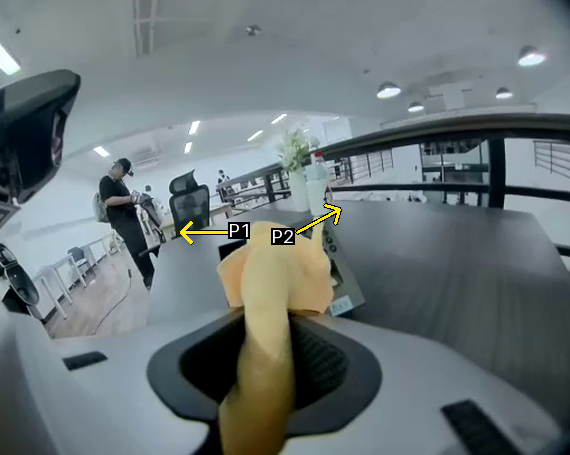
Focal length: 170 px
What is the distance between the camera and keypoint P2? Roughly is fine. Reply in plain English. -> Keypoint P2 sits 0.64 m from the camera.
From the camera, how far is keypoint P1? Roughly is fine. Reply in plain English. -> By my estimate, keypoint P1 is 1.34 m from the camera.
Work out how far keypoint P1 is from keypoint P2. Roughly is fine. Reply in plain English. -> Taking depth into account, keypoint P1 and keypoint P2 are 1.32 m apart.
